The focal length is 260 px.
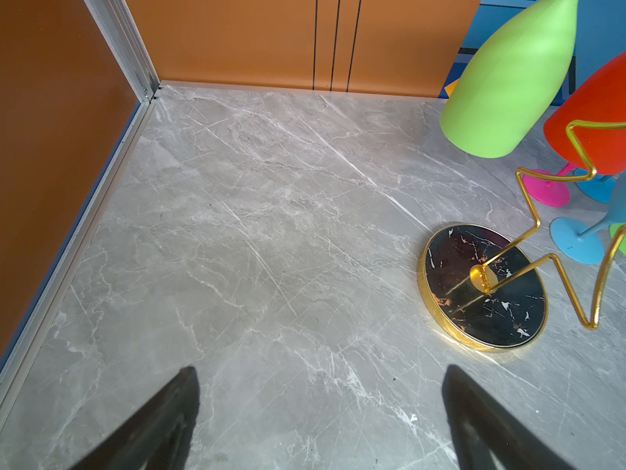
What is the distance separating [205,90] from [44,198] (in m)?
0.304

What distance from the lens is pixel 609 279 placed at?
1.165 feet

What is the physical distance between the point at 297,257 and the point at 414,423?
0.213m

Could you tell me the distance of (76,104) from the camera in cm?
40.3

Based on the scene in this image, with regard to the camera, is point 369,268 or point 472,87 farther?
point 369,268

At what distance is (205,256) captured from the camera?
350mm

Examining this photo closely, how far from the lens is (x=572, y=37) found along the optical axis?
0.610 ft

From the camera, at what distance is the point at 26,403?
271 mm

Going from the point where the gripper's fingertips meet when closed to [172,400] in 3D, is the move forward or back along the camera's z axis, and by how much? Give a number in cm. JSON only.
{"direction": "back", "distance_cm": 1.8}

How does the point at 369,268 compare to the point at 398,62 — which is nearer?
the point at 369,268

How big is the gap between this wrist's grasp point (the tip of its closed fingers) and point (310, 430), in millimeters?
216

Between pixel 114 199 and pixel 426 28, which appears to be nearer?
pixel 114 199

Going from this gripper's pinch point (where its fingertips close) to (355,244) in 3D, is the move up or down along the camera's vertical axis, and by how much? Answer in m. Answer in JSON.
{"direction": "up", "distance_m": 0.037}

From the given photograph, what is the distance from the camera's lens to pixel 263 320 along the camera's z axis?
1.030 feet

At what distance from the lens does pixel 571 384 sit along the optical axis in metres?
0.290

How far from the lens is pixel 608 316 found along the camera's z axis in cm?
33.0

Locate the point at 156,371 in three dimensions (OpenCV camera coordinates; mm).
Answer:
(-165, 134, 286)

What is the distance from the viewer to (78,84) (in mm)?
405

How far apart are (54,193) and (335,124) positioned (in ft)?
1.408

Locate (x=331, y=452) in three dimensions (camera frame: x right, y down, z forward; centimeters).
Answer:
(1.9, 19.7, 25.7)

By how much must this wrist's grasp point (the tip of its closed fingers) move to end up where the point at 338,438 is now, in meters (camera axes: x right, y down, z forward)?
(0.023, 0.138, 0.168)

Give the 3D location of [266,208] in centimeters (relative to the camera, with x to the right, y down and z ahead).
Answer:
(-6.8, -3.6, 38.9)

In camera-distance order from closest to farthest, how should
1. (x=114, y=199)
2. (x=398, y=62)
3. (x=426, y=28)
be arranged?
(x=114, y=199) < (x=426, y=28) < (x=398, y=62)

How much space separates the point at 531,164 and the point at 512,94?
341mm

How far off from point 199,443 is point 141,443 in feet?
0.814

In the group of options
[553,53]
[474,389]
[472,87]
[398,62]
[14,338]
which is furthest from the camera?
[398,62]

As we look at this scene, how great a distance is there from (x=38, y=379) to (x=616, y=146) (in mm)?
600
